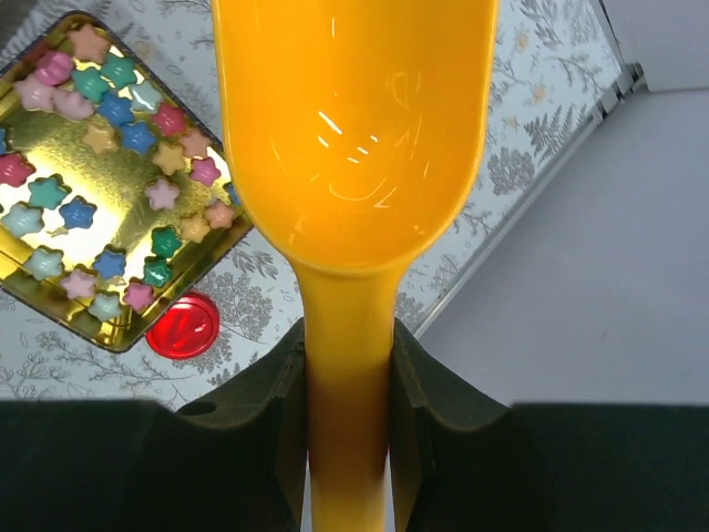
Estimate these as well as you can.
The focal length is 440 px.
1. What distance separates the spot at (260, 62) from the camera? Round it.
Around 4 in.
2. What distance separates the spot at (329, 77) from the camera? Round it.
Around 4 in.
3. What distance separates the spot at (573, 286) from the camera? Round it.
Around 17 in.
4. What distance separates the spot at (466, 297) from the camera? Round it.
Around 21 in.
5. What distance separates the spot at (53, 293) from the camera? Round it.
Around 12 in.
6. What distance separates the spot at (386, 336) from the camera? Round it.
Around 4 in.
